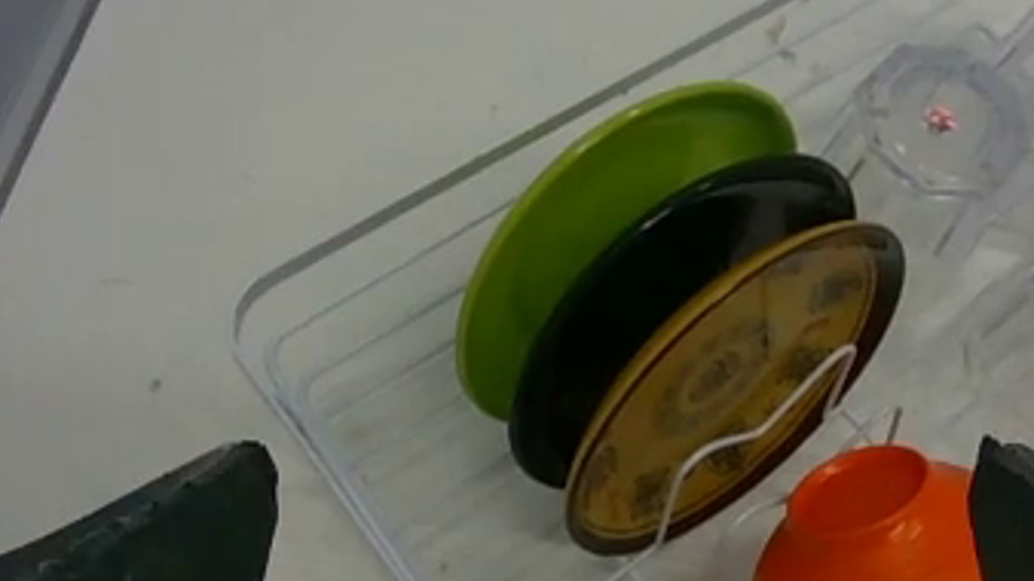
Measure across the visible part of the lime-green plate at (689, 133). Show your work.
Physical size ≈ 12.9 cm
Edge pixels: (457, 356), (746, 87)
Apparent size = √((746 − 457)² + (356 − 87)²) = 395 px
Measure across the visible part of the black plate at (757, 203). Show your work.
Physical size ≈ 13.2 cm
Edge pixels: (509, 435), (813, 156)
Apparent size = √((813 − 509)² + (435 − 156)²) = 413 px
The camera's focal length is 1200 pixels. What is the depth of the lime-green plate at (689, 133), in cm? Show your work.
Depth = focal length × physical size ÷ apparent size = 1200 × 12.9 ÷ 395 = 39.2 cm
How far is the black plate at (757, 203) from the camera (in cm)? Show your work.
Depth = focal length × physical size ÷ apparent size = 1200 × 13.2 ÷ 413 = 38.4 cm
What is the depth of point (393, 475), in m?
0.456
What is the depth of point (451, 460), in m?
0.463
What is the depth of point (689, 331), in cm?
35.3
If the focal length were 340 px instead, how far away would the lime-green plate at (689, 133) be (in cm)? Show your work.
Depth = focal length × physical size ÷ apparent size = 340 × 12.9 ÷ 395 = 11.1 cm
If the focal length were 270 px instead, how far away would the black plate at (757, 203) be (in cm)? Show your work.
Depth = focal length × physical size ÷ apparent size = 270 × 13.2 ÷ 413 = 8.6 cm
